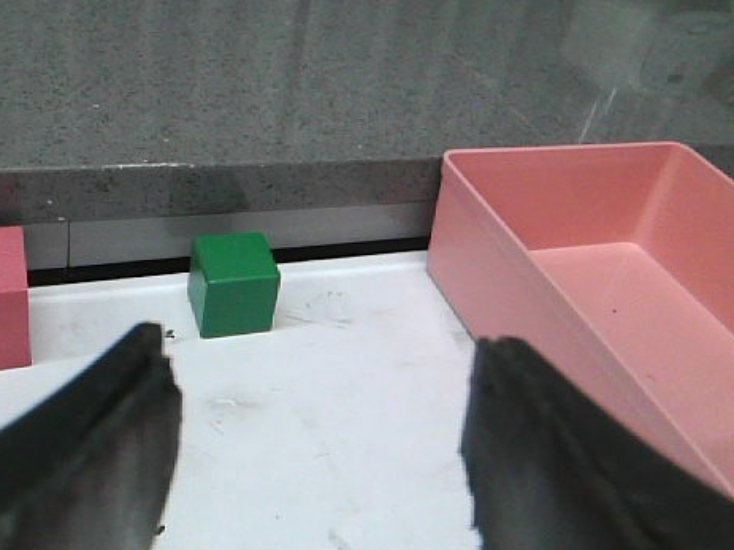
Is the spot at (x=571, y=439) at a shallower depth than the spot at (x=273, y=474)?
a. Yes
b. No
a
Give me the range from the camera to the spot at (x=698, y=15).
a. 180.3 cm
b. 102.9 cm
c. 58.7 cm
b
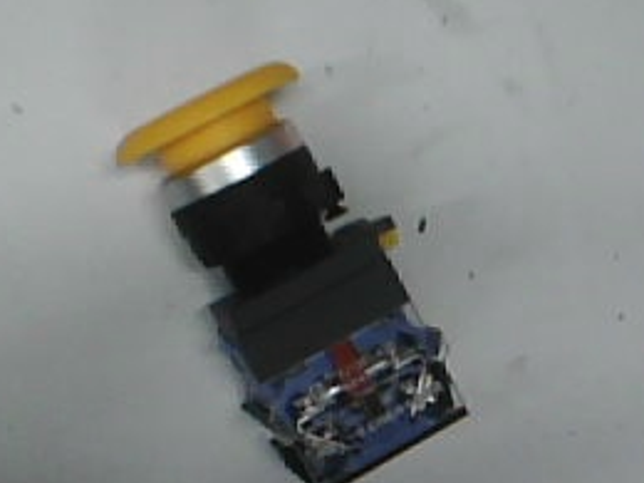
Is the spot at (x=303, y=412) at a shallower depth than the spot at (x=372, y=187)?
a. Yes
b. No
a
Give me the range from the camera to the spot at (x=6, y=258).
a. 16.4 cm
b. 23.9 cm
b
